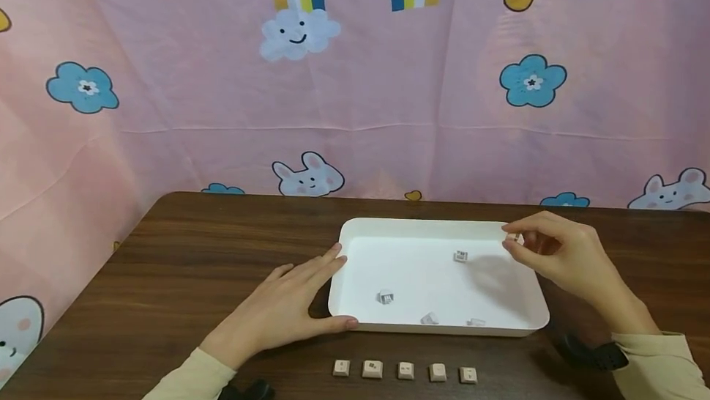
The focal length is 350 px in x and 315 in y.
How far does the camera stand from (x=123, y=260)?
1.859ft

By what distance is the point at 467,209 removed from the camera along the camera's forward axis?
0.61 meters

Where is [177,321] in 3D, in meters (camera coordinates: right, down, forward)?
(-0.229, 0.175, 0.478)

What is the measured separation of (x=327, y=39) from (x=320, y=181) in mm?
265

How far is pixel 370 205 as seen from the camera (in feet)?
2.09

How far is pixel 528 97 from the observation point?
471mm

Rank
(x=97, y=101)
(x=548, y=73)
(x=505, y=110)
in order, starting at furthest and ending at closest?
(x=97, y=101) > (x=505, y=110) > (x=548, y=73)

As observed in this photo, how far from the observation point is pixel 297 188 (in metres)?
0.65

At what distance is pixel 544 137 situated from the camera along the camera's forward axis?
51.2cm

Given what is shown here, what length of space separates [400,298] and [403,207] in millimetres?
200

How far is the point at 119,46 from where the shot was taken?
494 mm

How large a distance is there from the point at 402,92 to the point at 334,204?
263 millimetres

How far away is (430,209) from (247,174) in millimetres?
330

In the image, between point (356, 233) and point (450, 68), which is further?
point (356, 233)

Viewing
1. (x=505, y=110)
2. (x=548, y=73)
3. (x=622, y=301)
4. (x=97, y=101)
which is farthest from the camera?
(x=97, y=101)

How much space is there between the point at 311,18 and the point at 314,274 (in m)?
0.35

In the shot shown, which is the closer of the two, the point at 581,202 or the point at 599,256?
the point at 599,256

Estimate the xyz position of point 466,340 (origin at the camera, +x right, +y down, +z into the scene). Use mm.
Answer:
(137, 191, 425)

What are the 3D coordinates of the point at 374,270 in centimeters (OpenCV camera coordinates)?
(2.8, 11.0, 49.3)

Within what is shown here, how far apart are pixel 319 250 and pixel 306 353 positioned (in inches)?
6.67

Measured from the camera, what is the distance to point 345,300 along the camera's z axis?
470 millimetres

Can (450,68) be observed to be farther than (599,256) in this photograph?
Yes

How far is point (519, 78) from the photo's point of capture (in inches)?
17.93
